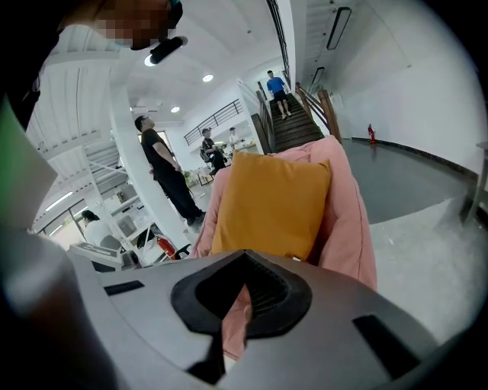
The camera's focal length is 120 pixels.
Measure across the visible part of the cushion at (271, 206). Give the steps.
Real span ≈ 33.9 cm
Edge pixels: (221, 202), (323, 211)
Span in the image = √((323 − 221)² + (211 − 202)²) = 102 px
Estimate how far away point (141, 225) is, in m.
1.346
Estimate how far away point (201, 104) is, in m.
5.654
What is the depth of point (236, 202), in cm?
37.9
